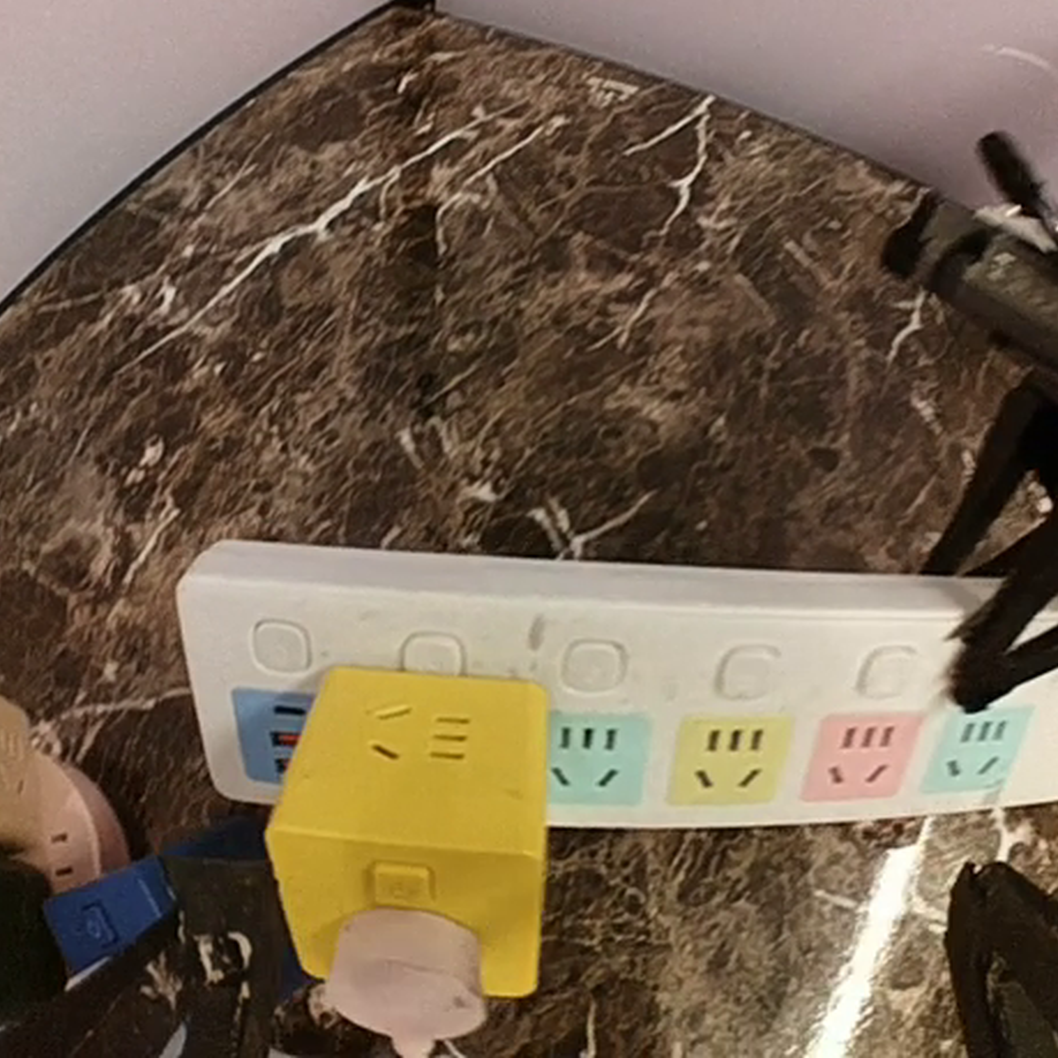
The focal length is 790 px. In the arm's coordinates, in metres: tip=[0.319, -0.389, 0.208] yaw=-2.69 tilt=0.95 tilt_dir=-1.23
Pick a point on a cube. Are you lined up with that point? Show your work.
Cube: at (409, 817)
Spot straight below the gripper: (553, 928)
Offset right in the picture ≈ -0.036 m
Offset up in the picture ≈ 0.021 m
Picture right, in the arm's axes = (cos(yaw), sin(yaw)) = (cos(-2.69), sin(-2.69)) = (-0.900, -0.436)
Picture up, in the arm's axes = (-sin(yaw), cos(yaw)) = (0.436, -0.900)
Move = offset right · picture right + offset up · picture up = -0.036 · (-0.900, -0.436) + 0.021 · (0.436, -0.900) = (0.042, -0.003) m
Goal = tip + move = (0.319, -0.389) + (0.042, -0.003) = (0.361, -0.392) m
Distance to move = √(0.042² + (-0.003)²) = 0.042 m
Lined up (within 0.02 m)? 0.042 ≥ 0.02, so no
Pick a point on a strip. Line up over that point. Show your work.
Strip: at (658, 621)
Spot straight below the gripper: (553, 928)
Offset right in the picture ≈ 0.018 m
Offset up in the picture ≈ 0.074 m
Picture right, in the arm's axes = (cos(yaw), sin(yaw)) = (cos(-2.69), sin(-2.69)) = (-0.900, -0.436)
Picture up, in the arm's axes = (-sin(yaw), cos(yaw)) = (0.436, -0.900)
Move = offset right · picture right + offset up · picture up = 0.018 · (-0.900, -0.436) + 0.074 · (0.436, -0.900) = (0.016, -0.074) m
Goal = tip + move = (0.319, -0.389) + (0.016, -0.074) = (0.335, -0.463) m
Distance to move = √(0.016² + (-0.074)²) = 0.076 m
Lined up before the move (within 0.02 m)? 0.076 ≥ 0.02, so no
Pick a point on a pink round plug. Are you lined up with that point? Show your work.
Pink round plug: at (409, 990)
Spot straight below the gripper: (553, 928)
Offset right in the picture ≈ -0.034 m
Offset up in the picture ≈ -0.013 m
Picture right, in the arm's axes = (cos(yaw), sin(yaw)) = (cos(-2.69), sin(-2.69)) = (-0.900, -0.436)
Picture up, in the arm's axes = (-sin(yaw), cos(yaw)) = (0.436, -0.900)
Move = offset right · picture right + offset up · picture up = -0.034 · (-0.900, -0.436) + (-0.013) · (0.436, -0.900) = (0.025, 0.027) m
Goal = tip + move = (0.319, -0.389) + (0.025, 0.027) = (0.344, -0.362) m
Distance to move = √(0.025² + 0.027²) = 0.037 m
Lined up (within 0.02 m)? 0.037 ≥ 0.02, so no
